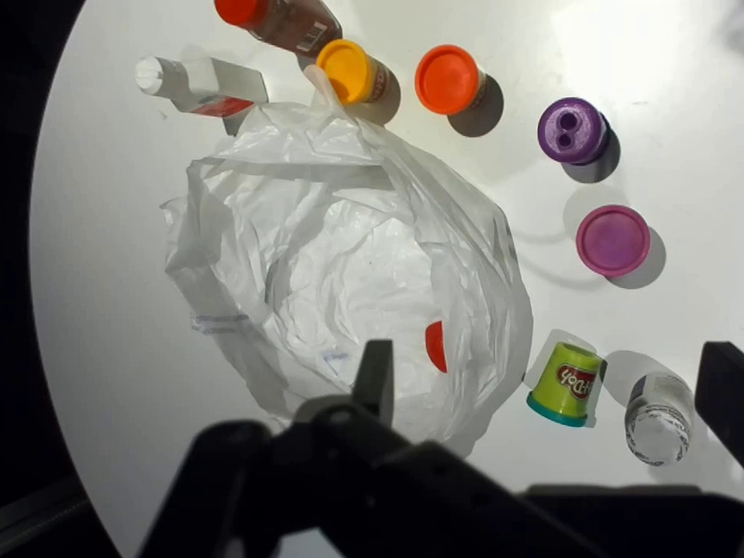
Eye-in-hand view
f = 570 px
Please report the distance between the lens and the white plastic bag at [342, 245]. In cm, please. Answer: The camera is 55.1 centimeters from the white plastic bag at [342, 245].
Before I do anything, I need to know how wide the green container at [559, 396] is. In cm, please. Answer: About 3.9 centimeters.
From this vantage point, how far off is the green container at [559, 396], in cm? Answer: 43.8 centimeters from the camera.
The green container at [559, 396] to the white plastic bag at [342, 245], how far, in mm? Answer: Estimated: 251 millimeters.
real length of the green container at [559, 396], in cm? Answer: around 6.1 centimeters
